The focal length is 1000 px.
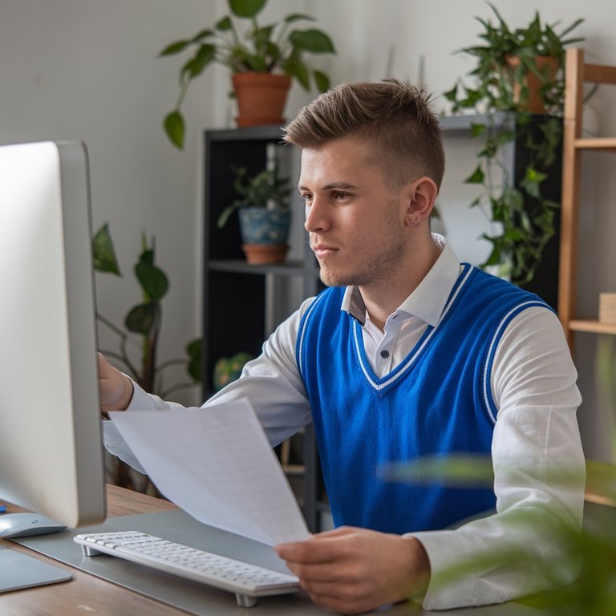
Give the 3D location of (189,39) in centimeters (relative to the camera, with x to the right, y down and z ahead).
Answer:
(-45, -102, 380)

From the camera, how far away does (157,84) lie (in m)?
3.79

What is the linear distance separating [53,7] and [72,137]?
45 centimetres

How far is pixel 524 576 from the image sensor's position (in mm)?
1105

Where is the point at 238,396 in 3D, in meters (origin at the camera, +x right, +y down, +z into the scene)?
(-0.12, 0.16, 1.76)

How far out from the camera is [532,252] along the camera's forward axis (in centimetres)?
265

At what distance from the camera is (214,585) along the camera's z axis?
1.11 m

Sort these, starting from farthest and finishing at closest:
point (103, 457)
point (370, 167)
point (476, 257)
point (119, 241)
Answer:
point (119, 241) → point (476, 257) → point (370, 167) → point (103, 457)

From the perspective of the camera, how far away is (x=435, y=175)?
178cm

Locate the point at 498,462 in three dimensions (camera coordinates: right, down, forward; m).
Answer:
(0.25, 0.20, 1.31)

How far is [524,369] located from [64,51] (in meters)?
2.62

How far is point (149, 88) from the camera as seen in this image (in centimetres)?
377

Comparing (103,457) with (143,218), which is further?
(143,218)

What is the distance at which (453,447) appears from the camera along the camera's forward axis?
156 centimetres

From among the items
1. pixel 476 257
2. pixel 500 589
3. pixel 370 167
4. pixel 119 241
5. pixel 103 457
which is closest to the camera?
pixel 103 457

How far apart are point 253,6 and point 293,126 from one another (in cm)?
188

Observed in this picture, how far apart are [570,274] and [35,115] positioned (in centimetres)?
194

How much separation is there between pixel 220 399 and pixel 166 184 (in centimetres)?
224

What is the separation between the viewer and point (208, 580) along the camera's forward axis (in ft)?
3.60

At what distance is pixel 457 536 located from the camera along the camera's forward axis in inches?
43.7

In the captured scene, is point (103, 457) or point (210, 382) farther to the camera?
point (210, 382)

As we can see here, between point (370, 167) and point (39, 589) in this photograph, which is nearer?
point (39, 589)

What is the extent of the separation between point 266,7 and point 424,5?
0.78 meters
